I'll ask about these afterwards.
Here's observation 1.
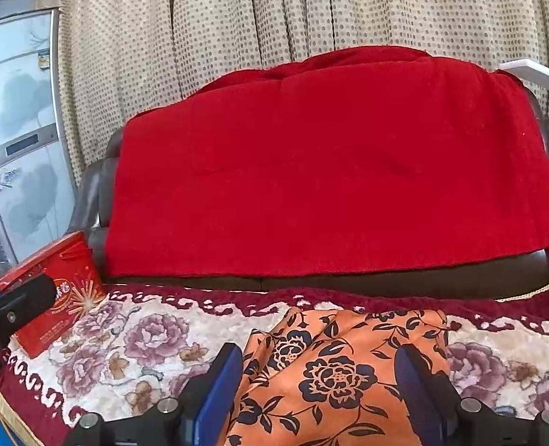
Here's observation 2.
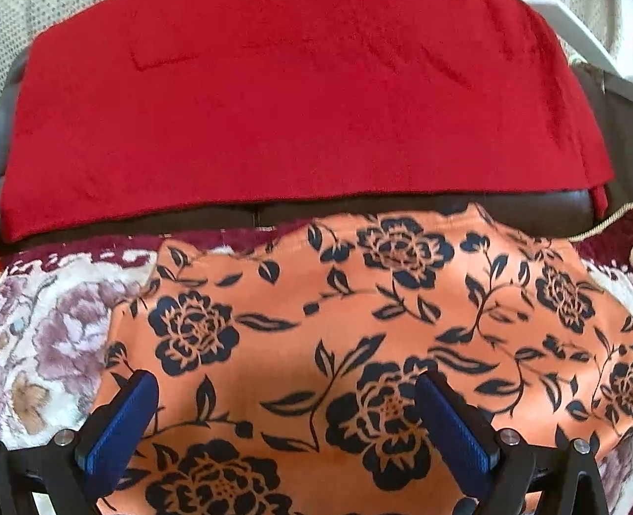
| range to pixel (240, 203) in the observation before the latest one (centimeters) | 67.2 |
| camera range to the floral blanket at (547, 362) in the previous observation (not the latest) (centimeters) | 24.4 |
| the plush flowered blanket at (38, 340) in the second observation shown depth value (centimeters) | 19.3 |
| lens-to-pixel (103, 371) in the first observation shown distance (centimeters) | 41.0 |
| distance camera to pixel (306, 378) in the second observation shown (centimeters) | 16.9 |
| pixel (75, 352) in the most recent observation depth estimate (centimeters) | 19.9 |
